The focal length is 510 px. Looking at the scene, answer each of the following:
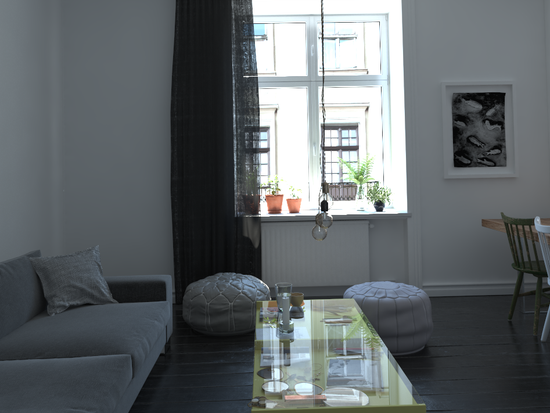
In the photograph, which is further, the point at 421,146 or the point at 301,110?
the point at 301,110

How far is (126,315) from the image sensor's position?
300 centimetres

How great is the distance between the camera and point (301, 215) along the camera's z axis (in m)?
4.69

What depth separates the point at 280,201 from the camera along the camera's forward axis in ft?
16.0

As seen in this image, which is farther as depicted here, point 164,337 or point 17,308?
point 164,337

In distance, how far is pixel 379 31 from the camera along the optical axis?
5065 mm

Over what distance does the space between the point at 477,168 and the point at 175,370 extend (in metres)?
3.18

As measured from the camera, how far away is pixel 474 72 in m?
4.64

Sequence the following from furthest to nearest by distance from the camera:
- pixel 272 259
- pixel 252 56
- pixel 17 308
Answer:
pixel 272 259 → pixel 252 56 → pixel 17 308

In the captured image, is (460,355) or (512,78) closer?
(460,355)

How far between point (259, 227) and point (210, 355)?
4.50ft

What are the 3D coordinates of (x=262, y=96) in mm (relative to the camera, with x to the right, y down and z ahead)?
(-123, -1110, 5094)

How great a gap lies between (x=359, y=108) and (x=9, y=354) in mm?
3758

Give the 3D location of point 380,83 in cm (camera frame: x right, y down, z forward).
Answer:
(108, -124, 510)

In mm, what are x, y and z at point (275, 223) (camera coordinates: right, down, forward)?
(6, 150, 4728)

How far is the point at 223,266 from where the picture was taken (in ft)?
15.2

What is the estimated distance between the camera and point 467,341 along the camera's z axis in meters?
3.63

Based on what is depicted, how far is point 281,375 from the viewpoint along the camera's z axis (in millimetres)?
10009

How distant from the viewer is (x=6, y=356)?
251 cm

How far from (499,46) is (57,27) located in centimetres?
404

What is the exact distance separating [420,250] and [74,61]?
3597 millimetres

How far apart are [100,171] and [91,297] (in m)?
1.66

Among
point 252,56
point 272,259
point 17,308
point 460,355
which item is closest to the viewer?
point 17,308
